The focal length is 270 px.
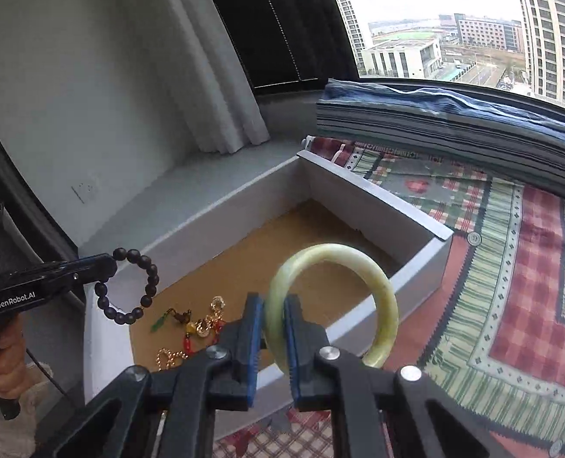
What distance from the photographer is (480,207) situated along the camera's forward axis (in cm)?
36.3

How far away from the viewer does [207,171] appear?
2.746ft

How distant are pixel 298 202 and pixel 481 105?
0.442 m

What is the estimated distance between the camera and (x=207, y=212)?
435 millimetres

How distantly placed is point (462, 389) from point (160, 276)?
0.501 metres

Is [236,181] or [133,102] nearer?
[236,181]

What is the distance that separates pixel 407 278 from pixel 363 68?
2.145 feet

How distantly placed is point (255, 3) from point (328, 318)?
3.006ft

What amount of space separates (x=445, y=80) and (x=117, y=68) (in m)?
1.052

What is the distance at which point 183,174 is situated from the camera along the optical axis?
88.9 cm

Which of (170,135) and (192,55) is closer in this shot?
(192,55)

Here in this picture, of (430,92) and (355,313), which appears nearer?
(355,313)

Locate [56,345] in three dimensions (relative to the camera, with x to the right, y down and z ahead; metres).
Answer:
(-0.814, 0.429, 0.634)

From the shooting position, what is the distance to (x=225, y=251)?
19.48 inches

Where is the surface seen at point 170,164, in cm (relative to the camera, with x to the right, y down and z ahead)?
(-45.8, -26.3, 99.9)

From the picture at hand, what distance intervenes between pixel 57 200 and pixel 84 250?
220 mm

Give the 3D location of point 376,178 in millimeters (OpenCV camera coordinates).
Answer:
(193, -103, 516)

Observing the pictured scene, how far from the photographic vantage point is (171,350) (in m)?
0.363

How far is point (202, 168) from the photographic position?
86.2cm

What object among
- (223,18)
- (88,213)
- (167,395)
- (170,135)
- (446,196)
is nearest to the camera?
(167,395)

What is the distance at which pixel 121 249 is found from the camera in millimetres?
200

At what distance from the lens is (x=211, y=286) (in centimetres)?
44.0

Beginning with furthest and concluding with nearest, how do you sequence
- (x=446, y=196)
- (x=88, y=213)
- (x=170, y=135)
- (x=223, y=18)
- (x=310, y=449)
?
(x=170, y=135), (x=88, y=213), (x=223, y=18), (x=446, y=196), (x=310, y=449)
